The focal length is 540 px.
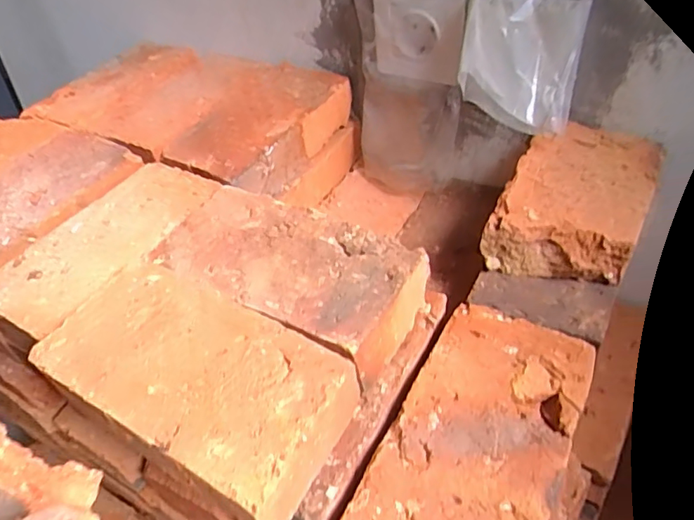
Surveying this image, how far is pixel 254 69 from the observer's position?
0.586 meters

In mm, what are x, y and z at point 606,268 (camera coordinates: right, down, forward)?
(184, 6, 386)

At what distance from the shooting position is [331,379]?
11.90 inches

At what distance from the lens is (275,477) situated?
271 mm

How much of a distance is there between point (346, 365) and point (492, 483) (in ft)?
0.353

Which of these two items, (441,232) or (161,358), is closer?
(161,358)

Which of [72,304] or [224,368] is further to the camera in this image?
[72,304]

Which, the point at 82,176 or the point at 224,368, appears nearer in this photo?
the point at 224,368

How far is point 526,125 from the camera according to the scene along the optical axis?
0.423 metres

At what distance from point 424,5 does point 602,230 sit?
0.774ft

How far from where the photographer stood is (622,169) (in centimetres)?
41.6

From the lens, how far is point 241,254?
1.262ft

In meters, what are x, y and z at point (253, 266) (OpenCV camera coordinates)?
(-0.064, 0.005, 0.374)

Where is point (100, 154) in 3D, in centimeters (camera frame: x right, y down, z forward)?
(-22.2, -9.5, 48.9)

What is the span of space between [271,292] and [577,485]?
0.270m

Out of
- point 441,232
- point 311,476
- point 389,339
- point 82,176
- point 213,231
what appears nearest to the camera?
point 311,476

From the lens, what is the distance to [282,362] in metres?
0.314

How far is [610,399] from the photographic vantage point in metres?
0.490

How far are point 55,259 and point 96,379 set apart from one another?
13.4cm

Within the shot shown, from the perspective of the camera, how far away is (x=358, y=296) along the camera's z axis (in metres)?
0.342

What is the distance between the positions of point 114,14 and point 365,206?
0.446 m

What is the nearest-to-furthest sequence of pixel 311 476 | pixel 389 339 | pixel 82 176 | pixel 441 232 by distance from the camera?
pixel 311 476
pixel 389 339
pixel 82 176
pixel 441 232

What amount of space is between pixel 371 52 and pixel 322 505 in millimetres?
388
